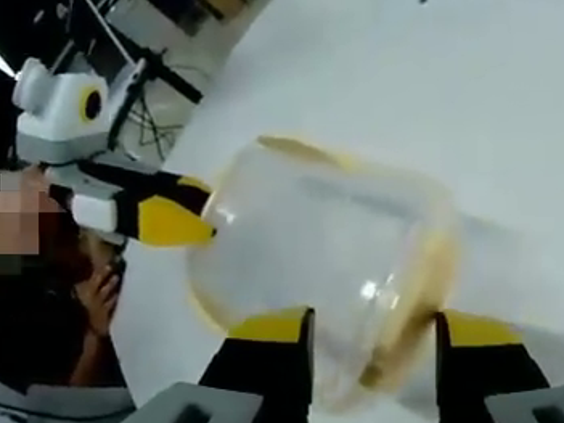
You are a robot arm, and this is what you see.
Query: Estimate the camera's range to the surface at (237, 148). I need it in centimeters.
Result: 43.2 centimeters
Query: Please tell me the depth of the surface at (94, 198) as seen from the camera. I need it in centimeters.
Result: 20.0 centimeters
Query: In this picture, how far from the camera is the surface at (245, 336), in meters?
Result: 0.096 meters
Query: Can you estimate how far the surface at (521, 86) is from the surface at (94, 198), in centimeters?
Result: 29.1 centimeters
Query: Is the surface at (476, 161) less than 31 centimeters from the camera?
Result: yep
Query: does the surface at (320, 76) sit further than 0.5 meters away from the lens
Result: nope
